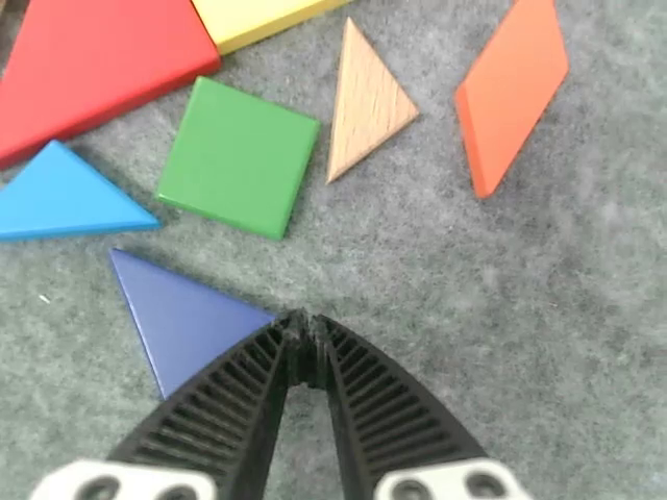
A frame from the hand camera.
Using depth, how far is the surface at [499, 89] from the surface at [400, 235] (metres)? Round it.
around 0.05 m

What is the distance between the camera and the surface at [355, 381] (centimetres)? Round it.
around 10 cm

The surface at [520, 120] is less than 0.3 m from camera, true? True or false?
true

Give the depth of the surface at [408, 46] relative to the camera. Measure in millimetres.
around 150 mm

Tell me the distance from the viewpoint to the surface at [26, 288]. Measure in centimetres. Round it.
around 13 cm

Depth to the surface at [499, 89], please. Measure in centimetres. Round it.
around 14 cm

